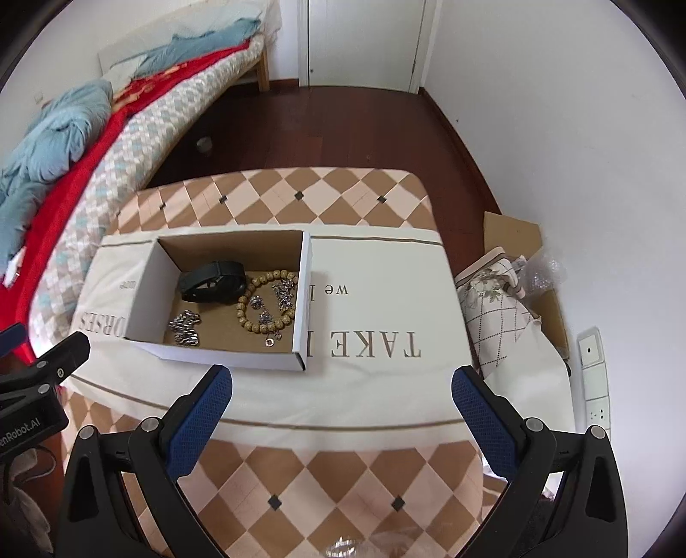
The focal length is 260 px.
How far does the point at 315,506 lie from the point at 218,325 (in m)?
0.219

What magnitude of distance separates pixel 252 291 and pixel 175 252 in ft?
0.352

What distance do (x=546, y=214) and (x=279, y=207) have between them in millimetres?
807

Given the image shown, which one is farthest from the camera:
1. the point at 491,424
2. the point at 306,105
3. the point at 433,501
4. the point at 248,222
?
the point at 306,105

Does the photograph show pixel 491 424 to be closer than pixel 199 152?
Yes

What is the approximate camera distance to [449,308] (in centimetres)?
29.6

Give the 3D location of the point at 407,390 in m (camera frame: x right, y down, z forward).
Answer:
(0.068, 0.100, 0.252)

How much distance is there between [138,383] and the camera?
23.2 centimetres

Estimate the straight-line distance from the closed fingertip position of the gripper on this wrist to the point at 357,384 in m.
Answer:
0.136

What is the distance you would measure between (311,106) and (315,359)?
67.10 inches

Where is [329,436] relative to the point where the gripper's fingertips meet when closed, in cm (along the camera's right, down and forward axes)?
(-1.2, 10.2, 9.9)

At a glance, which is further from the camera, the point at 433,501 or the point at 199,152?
the point at 199,152

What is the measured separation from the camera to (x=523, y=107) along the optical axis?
611mm

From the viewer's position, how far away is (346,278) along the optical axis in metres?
0.306

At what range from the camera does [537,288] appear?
0.622 m

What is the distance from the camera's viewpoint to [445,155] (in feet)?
3.956

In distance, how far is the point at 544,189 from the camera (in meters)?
0.621

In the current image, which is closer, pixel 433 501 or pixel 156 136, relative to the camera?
pixel 433 501

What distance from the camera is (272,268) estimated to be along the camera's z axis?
0.987ft

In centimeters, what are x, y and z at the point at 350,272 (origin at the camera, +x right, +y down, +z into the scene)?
(1.1, -2.3, 31.1)

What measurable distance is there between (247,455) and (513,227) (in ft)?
2.680

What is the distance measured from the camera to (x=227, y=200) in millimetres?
359

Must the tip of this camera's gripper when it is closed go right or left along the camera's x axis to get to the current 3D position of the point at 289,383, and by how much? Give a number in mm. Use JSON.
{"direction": "left", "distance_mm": 53}

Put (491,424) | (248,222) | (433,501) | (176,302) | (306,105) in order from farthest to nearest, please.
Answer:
(306,105), (248,222), (176,302), (433,501), (491,424)

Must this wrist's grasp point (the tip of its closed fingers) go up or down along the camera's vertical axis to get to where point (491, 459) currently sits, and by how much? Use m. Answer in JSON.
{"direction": "down", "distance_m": 0.022}

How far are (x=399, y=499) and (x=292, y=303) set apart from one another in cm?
24.0

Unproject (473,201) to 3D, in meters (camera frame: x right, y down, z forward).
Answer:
(0.603, -0.414, 1.051)
